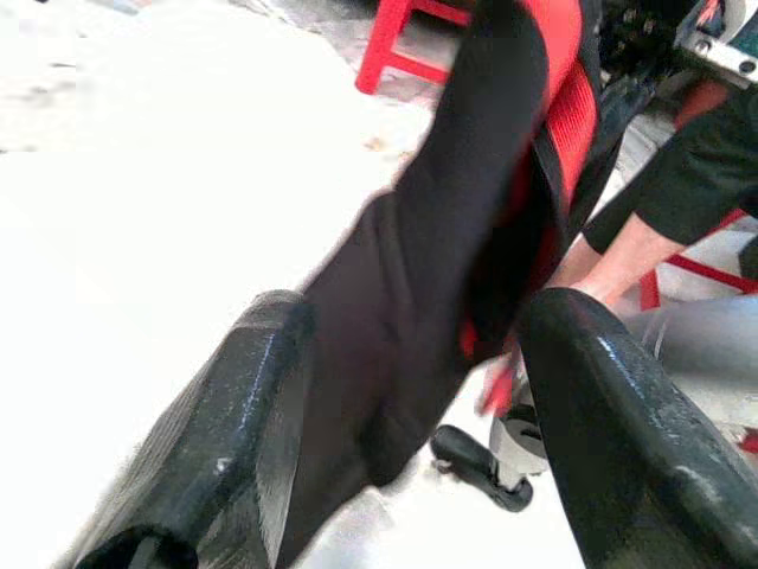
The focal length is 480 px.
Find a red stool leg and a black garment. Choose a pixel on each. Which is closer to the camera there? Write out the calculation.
Red stool leg: at (391, 18), depth ≈ 112.2 cm
Black garment: at (701, 177), depth ≈ 73.1 cm
Comparison: 73.1 < 112.2
Closer: black garment
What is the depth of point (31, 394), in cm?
73.6
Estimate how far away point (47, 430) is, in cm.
71.8
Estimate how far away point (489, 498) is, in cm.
80.5
